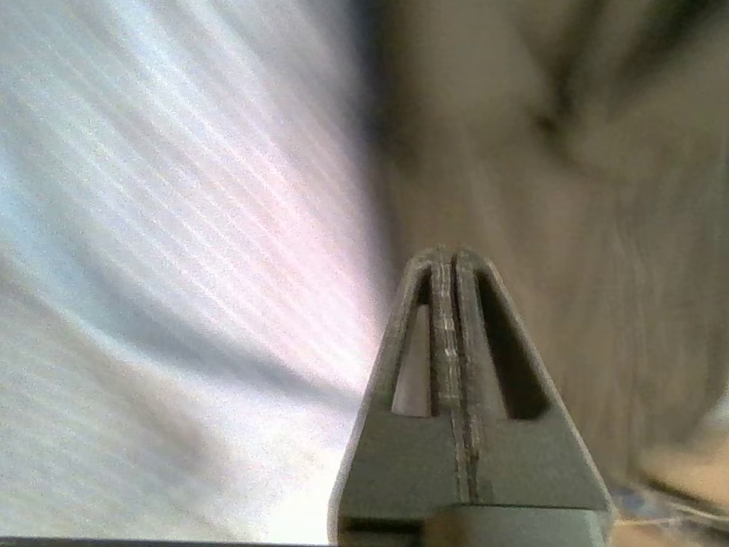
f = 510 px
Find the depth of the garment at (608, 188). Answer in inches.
12.3
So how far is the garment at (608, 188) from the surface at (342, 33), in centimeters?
18.9
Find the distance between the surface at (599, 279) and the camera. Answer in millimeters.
322
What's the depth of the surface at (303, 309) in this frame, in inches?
9.5
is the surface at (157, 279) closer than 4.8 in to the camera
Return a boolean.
False
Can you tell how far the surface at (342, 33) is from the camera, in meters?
0.250
